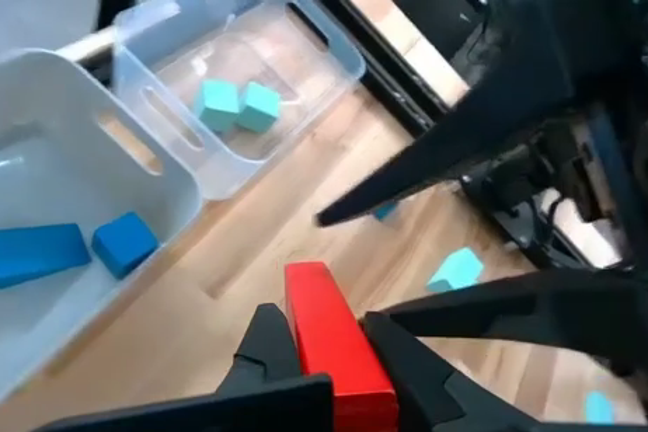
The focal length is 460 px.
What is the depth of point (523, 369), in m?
0.509
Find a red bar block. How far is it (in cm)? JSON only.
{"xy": [337, 352], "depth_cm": 8.3}
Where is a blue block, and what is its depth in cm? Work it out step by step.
Pixel: (21, 253)
Edge pixels: (26, 227), (38, 276)
Size in pixels = √((38 - 26)² + (276 - 227)²) = 50 px
Real size ≈ 3.2 cm
Depth = focal length × real size / size in pixels = 460 × 3.2 / 50 = 29.4 cm
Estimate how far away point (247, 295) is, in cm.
36.9
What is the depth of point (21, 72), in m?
0.270
